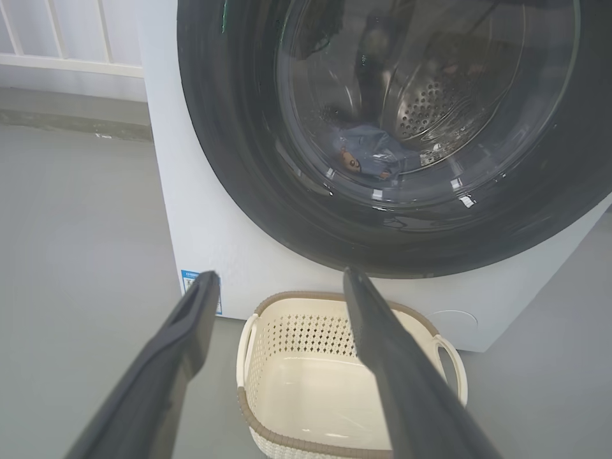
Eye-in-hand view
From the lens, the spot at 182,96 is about 336 millimeters away.
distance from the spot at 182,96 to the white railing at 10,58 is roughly 1207 millimeters
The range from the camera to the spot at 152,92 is 338 millimeters.
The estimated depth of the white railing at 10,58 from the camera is 996 millimeters.
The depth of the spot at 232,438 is 437 millimeters.
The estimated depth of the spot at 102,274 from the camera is 625 millimeters.
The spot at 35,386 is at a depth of 445 millimeters.
